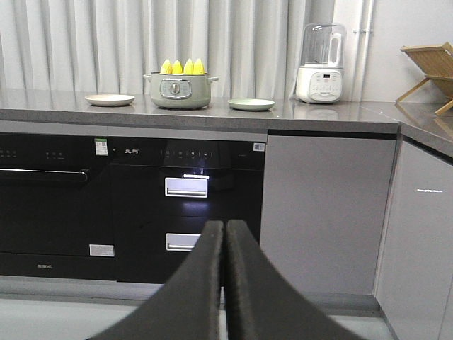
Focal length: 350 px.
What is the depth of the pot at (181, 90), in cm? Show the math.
True size ≈ 23.3 cm
Endpoints: (151, 89), (210, 91)
Size in the image = √((210 − 151)² + (91 − 89)²) = 59 px
Depth = focal length × true size / size in the image = 350 × 23.3 / 59 = 138.2 cm
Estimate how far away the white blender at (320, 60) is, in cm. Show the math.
True size ≈ 35.5 cm
Endpoints: (318, 102), (322, 23)
Size in the image = √((322 − 318)² + (102 − 23)²) = 79 px
Depth = focal length × true size / size in the image = 350 × 35.5 / 79 = 157.3 cm
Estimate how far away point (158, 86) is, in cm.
134.5
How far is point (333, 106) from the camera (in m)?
1.595
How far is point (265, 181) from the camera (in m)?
1.324
